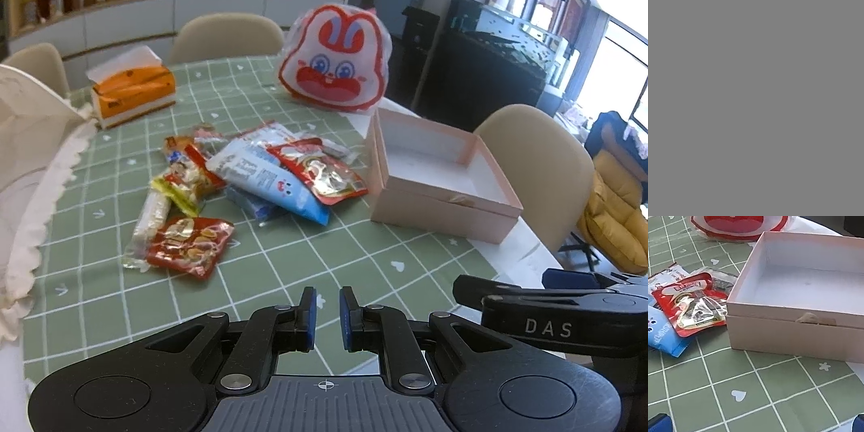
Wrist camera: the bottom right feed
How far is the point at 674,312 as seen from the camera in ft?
1.20

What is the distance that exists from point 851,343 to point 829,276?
0.18 m

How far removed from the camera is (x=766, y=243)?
0.44 metres

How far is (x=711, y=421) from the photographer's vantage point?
268 millimetres

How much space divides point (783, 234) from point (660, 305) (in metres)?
0.21

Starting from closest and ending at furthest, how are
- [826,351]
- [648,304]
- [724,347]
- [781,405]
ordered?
1. [781,405]
2. [826,351]
3. [724,347]
4. [648,304]

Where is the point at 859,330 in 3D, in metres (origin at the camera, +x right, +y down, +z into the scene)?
(0.108, 0.006, 0.283)

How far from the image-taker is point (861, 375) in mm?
294

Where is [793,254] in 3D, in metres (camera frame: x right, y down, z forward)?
(0.060, -0.113, 0.447)

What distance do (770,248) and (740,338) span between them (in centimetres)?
18.9

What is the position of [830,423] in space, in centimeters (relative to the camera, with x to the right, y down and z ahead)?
(7.2, 9.4, 25.5)

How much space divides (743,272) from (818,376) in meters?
0.16

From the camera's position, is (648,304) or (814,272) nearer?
(648,304)

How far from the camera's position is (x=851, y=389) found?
281 mm

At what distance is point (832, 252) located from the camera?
0.43m

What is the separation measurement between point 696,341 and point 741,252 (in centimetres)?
23.4

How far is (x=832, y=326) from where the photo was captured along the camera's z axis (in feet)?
0.94

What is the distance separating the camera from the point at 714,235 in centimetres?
57.4

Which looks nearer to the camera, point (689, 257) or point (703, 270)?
point (703, 270)

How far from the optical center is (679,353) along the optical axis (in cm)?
33.1

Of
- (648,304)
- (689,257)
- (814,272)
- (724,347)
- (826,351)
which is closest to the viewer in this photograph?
(826,351)

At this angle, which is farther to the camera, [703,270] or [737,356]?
[703,270]

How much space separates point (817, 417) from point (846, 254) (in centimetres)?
27.7
